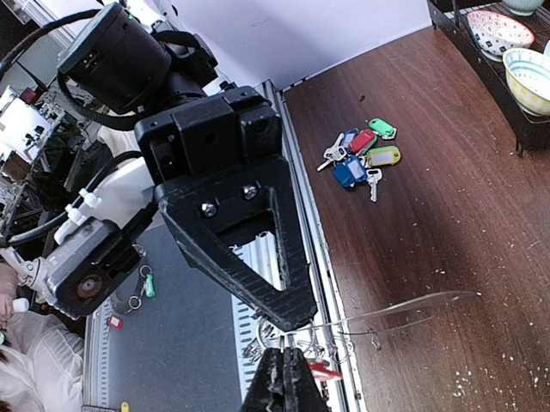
- Roughly how far is the spot at pixel <264, 245> from the spot at pixel <275, 162> in the actual scene?
- 11.6 inches
- What's the distance between the spot at pixel <253, 112> and the spot at pixel <200, 33>?
- 21.6 inches
- Check the photo: how much farther is the spot at pixel <393, 234> than the spot at pixel <275, 162>?
- 7.8 inches
- Distance, the spot at pixel <286, 202> to the spot at pixel <94, 165>?
- 156.2 inches
